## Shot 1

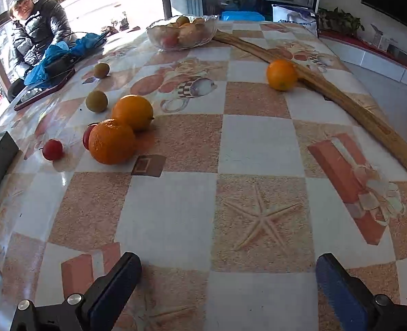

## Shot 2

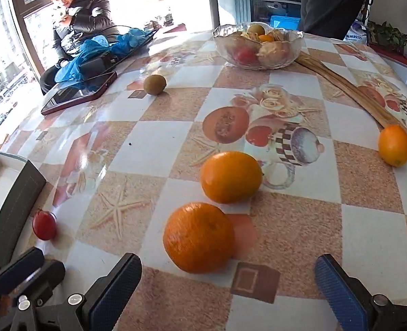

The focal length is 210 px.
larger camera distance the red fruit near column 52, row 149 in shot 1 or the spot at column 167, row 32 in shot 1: The spot at column 167, row 32 in shot 1
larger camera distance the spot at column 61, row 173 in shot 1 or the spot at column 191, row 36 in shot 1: The spot at column 191, row 36 in shot 1
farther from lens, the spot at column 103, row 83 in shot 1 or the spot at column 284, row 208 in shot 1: The spot at column 103, row 83 in shot 1
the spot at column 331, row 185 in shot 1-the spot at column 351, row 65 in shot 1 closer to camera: The spot at column 331, row 185 in shot 1
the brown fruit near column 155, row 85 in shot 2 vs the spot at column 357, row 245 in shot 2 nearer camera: The spot at column 357, row 245 in shot 2
